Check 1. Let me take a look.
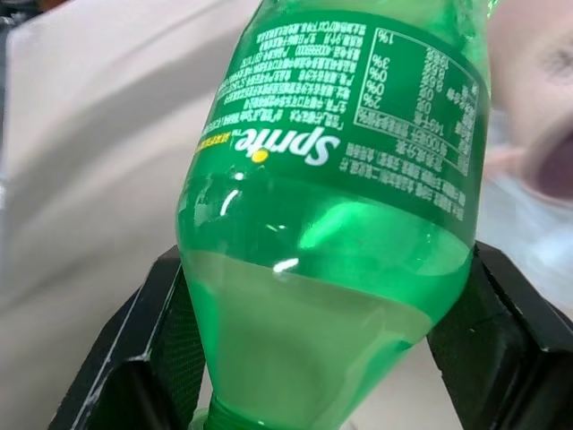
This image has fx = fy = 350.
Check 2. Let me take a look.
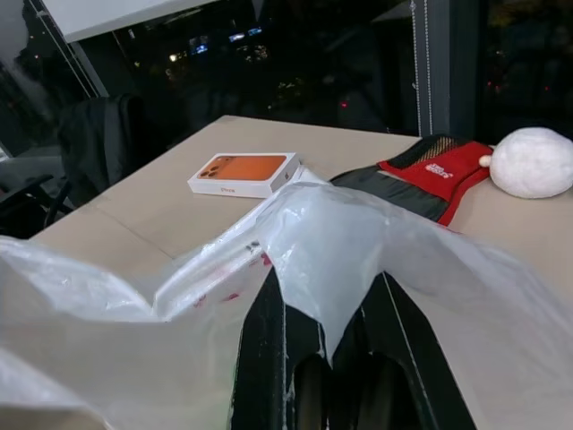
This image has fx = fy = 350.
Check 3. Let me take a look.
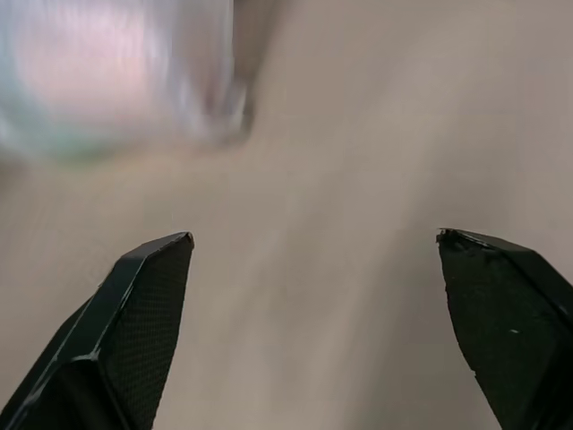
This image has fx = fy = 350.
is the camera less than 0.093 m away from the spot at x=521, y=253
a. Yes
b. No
a
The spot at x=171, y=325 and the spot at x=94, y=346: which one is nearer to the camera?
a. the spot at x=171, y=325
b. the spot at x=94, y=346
b
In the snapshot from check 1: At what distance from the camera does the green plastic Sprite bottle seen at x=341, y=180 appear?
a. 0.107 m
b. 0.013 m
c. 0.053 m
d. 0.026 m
c
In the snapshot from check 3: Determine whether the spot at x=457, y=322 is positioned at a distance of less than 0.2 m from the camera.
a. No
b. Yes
b
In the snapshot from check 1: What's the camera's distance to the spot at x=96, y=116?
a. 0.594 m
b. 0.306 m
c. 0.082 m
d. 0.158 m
b
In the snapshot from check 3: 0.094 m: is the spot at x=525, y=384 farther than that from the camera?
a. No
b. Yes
a
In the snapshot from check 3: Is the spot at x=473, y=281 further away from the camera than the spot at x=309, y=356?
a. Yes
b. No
b
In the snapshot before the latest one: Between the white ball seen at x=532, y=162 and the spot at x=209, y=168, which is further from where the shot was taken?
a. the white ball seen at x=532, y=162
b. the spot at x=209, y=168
b
